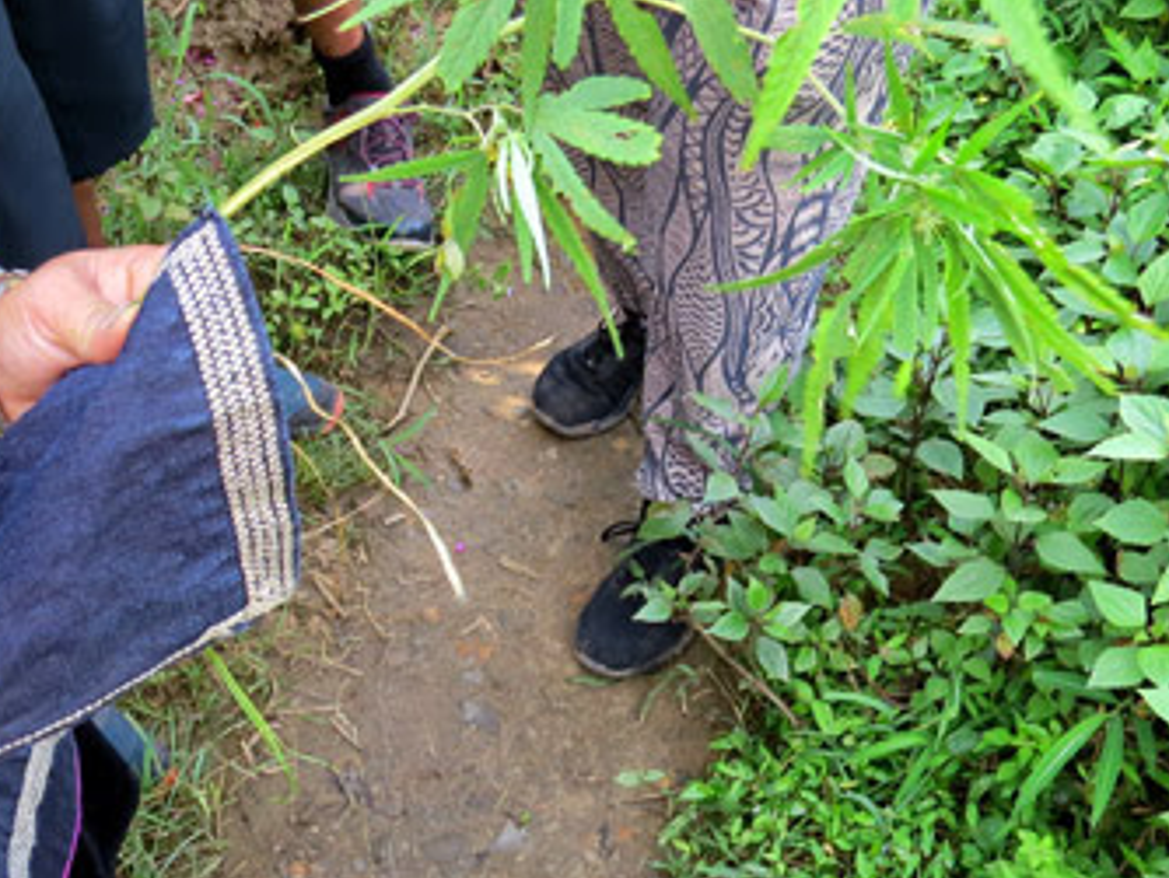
The camera sees the spot at pixel (540, 459) at a depth of 1.90 m.
In this image, the depth of the sneaker at (621, 606) is roughly 1.70 m.
Between the spot at pixel (1058, 774) and the spot at pixel (243, 68), the lens is nearest to the spot at pixel (1058, 774).
